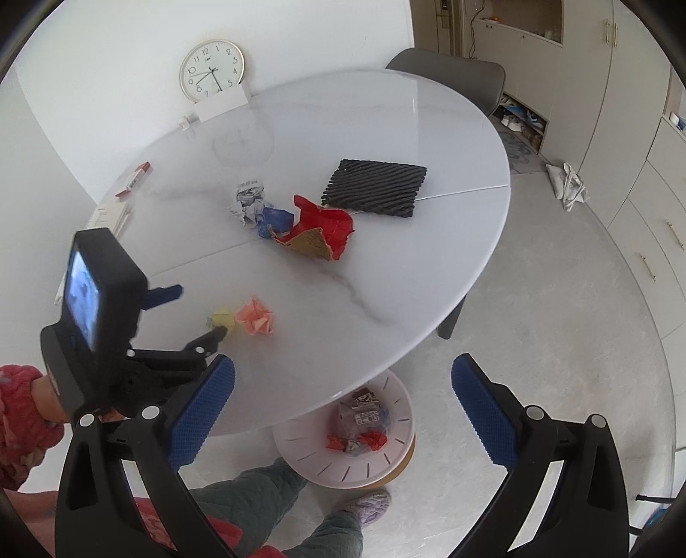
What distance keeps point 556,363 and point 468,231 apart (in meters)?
0.981

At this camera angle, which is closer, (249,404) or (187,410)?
(187,410)

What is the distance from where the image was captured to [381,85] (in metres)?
0.601

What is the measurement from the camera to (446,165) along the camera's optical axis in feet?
1.198

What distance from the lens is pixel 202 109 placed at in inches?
26.75

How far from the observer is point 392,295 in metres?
0.271

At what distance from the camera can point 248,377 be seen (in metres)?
0.250

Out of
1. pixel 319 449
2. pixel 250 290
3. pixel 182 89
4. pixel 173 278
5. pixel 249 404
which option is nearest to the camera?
pixel 249 404

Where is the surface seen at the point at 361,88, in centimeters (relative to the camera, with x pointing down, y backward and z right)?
(-55.3, -60.3, 5.4)

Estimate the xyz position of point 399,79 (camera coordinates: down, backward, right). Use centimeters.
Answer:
(-62.1, -62.0, 17.5)

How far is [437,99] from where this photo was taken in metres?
0.509

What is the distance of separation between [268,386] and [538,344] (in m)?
1.099

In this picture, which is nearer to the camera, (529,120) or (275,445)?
(275,445)

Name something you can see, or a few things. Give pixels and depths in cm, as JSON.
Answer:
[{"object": "white bin", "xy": [386, 468], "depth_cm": 37.1}]

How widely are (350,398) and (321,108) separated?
2.323 feet

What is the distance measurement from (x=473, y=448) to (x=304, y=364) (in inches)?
34.31

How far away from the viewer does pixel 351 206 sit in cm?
33.1

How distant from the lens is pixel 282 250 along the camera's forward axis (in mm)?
326
